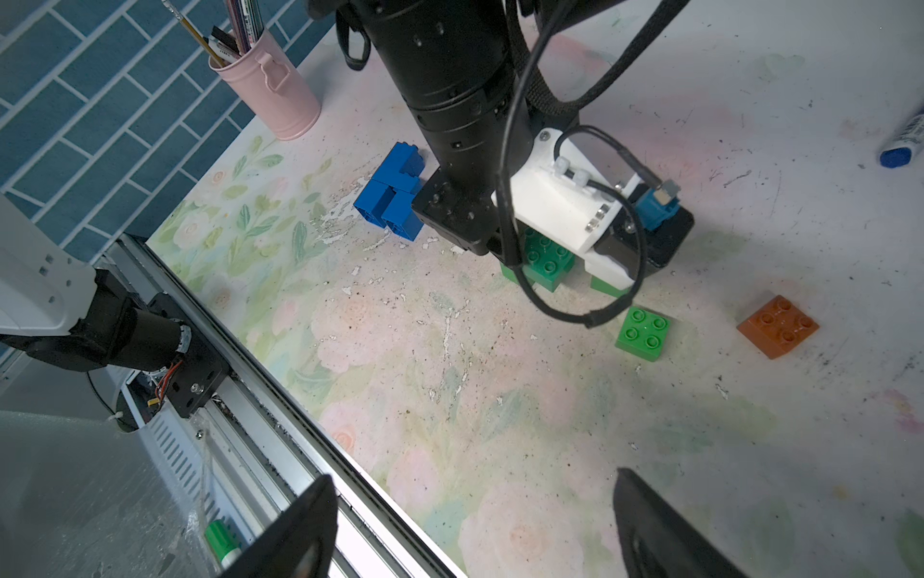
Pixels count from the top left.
Q1. What advance is still needed to bring the fingertips level with the orange square brick seen at (777,328), in mm? No need to be exact.
A1. 143

Q2. Am I to the right of the orange square brick seen at (777,328), meaning I should slide left? Reply YES or NO.
A2. NO.

Q3. If the gripper were to line up with the green square seen at (643,332), would it shift left or right?
A3. right

Q4. Forward distance along the tool axis, fingertips to the green square seen at (643,332), in mm? No need to be exact.
A4. 163

